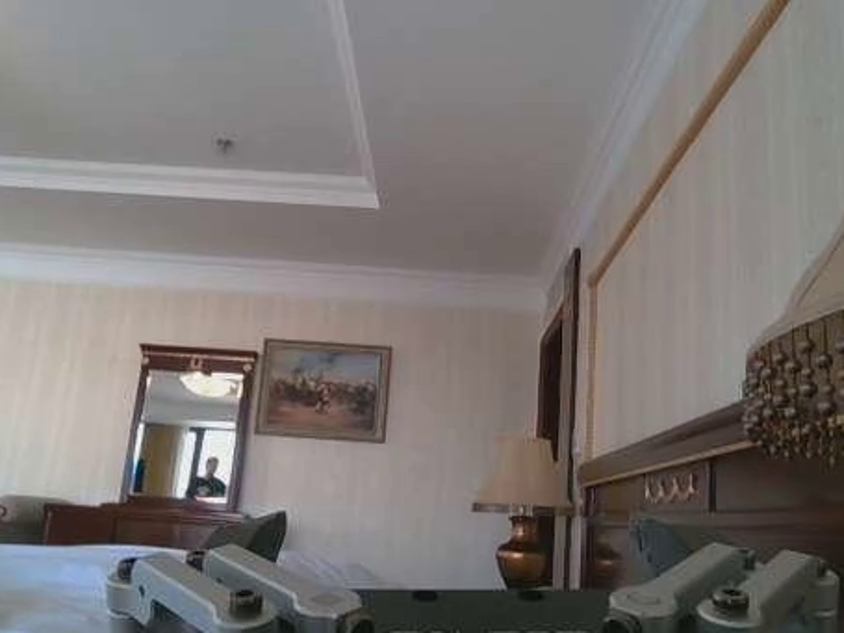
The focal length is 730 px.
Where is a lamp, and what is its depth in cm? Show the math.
Location: (522, 489)
Edges: (498, 565), (548, 444)
Span in the image = sqrt((548 - 498)^2 + (565 - 444)^2) = 131 px
Actual span: about 54.7 cm
Distance from the camera = focal length * actual span / span in the image = 730 * 54.7 / 131 = 304.8 cm
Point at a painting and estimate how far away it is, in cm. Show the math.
Location: (325, 390)
Edges: (261, 385), (387, 395)
Span in the image = sqrt((387 - 261)^2 + (395 - 385)^2) = 126 px
Actual span: about 78.0 cm
Distance from the camera = focal length * actual span / span in the image = 730 * 78.0 / 126 = 451.9 cm
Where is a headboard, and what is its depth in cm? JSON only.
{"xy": [700, 479], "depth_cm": 149.6}
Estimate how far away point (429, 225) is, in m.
3.92
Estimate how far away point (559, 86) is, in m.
2.63
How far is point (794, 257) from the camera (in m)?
1.24
